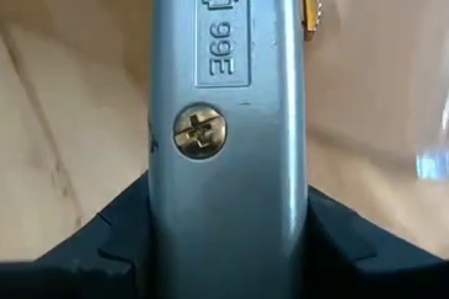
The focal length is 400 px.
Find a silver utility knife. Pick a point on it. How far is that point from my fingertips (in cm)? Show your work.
Where the fingertips would meet: pixel (217, 182), depth ≈ 10.9 cm
Silver utility knife: pixel (226, 116), depth ≈ 7.2 cm
Ahead = object depth - fingertip depth = 7.2 - 10.9 = -3.7 cm
Right of the fingertips ≈ -0.2 cm
Down from the fingertips ≈ -1.8 cm
Straight-line distance = √(ahead² + right² + down²) = √((-3.7)² + (-0.2)² + (-1.8)²) = 4.1 cm
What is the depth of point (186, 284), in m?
0.070
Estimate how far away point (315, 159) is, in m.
0.326
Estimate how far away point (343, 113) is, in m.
0.333
